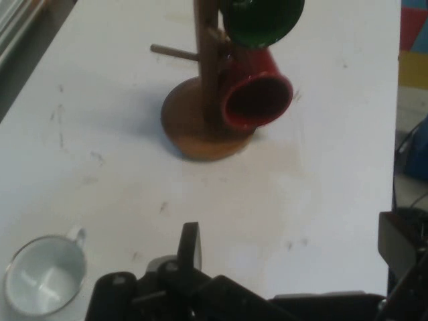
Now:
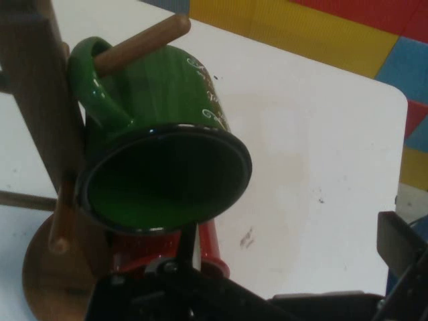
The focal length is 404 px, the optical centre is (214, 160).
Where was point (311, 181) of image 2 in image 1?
[337, 54]
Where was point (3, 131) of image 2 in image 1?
[118, 51]
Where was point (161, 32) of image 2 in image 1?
out of view
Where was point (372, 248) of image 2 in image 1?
[385, 89]
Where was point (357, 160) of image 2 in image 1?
[368, 37]
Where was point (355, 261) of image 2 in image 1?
[373, 98]
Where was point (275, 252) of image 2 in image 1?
[318, 100]
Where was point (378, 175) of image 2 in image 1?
[385, 45]
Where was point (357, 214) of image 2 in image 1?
[372, 71]
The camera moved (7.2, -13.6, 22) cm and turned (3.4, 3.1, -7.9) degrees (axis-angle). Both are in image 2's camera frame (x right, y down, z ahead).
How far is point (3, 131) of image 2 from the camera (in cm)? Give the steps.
Match in image 1: (118, 51)
Lens distortion: small
Corrected for the turn = (118, 51) rotated by (-3.4, -3.1, 7.9) degrees = (111, 61)
Shift in x = 111 - 3 = 108 px
Pixels from centre = 111 - 214 = -103 px
Depth = (focal length × move right - pixels from centre × move ahead) / shift = (404 × 7.2 - (-103) × 22) / 108 = (2908.8 - (-2266)) / 108 = 5174.8 / 108 = 47.9 cm
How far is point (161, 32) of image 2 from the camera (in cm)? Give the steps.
Match in image 1: out of view, so can't triangulate
Estimated depth ≈ 17.4 cm
